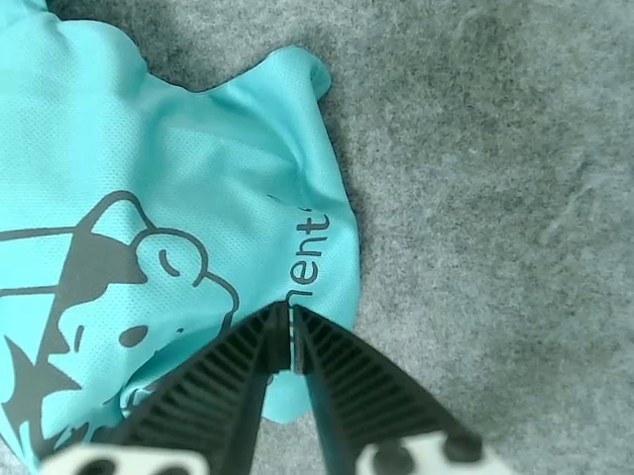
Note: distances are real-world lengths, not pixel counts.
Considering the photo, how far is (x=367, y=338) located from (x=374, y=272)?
38mm

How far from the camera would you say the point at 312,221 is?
0.637 ft

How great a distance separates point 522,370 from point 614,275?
0.227 ft

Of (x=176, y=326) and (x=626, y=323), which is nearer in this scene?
(x=176, y=326)

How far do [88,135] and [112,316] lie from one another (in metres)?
0.064

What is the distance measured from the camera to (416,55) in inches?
8.48

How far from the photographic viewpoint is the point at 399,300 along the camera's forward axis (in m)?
0.242

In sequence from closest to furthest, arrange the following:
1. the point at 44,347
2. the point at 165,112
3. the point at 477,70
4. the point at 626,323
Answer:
1. the point at 44,347
2. the point at 165,112
3. the point at 477,70
4. the point at 626,323

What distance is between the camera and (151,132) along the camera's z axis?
0.551 feet

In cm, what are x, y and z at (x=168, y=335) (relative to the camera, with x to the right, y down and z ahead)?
(-5.7, 3.8, 17.4)

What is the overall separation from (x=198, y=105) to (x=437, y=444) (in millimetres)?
165

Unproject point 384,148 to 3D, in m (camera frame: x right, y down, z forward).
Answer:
(0.035, -0.045, 0.225)

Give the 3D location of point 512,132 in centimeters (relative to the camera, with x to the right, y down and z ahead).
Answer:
(9.7, -5.2, 22.1)

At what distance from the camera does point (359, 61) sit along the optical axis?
0.217 m

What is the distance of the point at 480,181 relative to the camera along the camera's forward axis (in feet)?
0.744

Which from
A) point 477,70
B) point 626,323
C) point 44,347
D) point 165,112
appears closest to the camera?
point 44,347

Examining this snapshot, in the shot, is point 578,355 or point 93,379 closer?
point 93,379

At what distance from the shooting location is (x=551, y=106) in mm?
217

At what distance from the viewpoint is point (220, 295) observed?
0.571ft

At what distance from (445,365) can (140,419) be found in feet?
0.656

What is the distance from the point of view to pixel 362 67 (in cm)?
21.8

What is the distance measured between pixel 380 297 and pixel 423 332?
31 millimetres

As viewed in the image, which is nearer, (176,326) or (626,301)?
(176,326)
